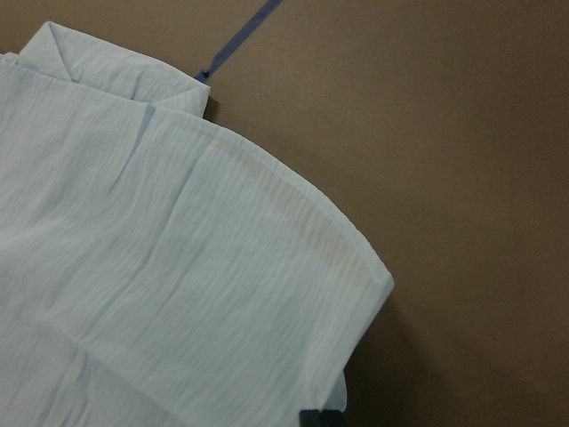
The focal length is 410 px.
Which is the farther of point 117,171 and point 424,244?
point 117,171

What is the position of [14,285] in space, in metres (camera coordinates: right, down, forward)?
(-0.179, 0.048, 0.271)

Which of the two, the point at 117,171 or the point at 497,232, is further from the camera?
the point at 117,171

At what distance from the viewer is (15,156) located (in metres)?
0.318

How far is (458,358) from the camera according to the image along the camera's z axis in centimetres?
19.4

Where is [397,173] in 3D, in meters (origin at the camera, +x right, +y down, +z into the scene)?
(0.062, -0.021, 0.229)

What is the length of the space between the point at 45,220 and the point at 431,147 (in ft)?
0.842

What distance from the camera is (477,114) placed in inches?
8.79

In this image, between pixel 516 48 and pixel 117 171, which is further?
pixel 117 171

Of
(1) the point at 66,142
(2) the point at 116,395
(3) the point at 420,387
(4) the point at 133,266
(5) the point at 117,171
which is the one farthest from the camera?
(1) the point at 66,142

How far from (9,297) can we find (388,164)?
25.7 centimetres

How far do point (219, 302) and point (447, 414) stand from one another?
12.2 cm

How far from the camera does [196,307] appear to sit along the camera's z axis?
22.3 centimetres

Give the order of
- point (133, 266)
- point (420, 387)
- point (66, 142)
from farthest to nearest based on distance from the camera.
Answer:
point (66, 142)
point (133, 266)
point (420, 387)

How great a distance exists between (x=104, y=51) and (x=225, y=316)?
245 millimetres

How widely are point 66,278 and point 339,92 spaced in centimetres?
20.9

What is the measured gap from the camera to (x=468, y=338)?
7.66 inches

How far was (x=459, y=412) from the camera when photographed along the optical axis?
0.187 meters

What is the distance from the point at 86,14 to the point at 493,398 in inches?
16.15

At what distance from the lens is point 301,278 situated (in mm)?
196

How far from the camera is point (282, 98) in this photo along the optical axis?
0.268m

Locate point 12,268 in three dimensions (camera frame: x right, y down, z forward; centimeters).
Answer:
(-18.3, 3.8, 27.5)

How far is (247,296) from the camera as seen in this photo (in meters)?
0.210
